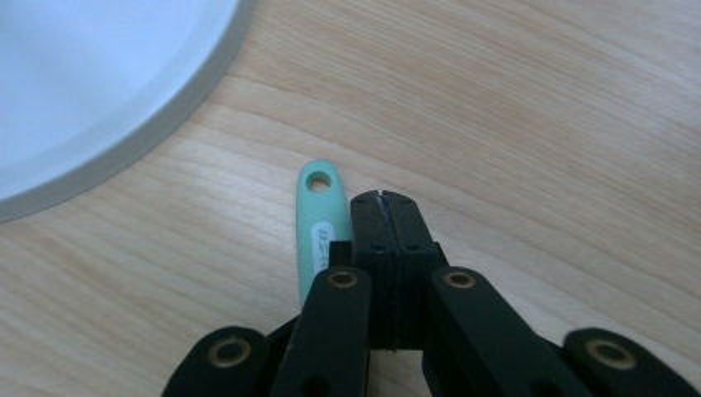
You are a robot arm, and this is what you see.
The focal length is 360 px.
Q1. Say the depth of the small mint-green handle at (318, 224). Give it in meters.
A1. 0.092 m

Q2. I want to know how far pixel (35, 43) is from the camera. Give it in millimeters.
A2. 132 mm

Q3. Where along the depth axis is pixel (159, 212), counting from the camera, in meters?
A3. 0.120 m

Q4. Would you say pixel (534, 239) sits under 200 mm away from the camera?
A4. yes

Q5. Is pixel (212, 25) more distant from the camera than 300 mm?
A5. no

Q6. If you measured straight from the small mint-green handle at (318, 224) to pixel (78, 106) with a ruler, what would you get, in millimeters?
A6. 99 mm

